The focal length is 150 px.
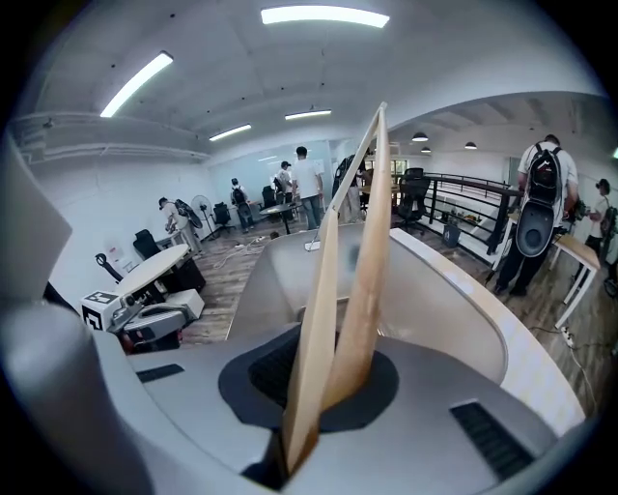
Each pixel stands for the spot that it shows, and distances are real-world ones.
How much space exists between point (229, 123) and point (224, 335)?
6.856m

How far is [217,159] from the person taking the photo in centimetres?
487.6

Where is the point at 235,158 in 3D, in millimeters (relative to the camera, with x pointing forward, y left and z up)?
(4955, 3014, 3742)

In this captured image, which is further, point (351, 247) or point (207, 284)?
point (207, 284)

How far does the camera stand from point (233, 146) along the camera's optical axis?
4.728m

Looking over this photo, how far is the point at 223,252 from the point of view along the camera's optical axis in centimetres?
341.0

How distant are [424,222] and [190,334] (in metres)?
4.386

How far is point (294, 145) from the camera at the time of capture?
495.5cm

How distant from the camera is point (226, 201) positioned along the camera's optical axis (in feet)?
18.680

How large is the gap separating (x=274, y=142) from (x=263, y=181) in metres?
1.604

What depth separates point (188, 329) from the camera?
4.619ft

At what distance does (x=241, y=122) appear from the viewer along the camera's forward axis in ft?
14.001

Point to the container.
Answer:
(438,300)

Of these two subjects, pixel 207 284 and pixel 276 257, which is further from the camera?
pixel 207 284

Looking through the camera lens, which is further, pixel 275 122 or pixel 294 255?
pixel 275 122

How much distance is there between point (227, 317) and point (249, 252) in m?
1.822

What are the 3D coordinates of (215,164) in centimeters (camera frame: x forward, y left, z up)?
(497.0, 391.7, 358.3)

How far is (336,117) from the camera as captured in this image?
446.6 centimetres
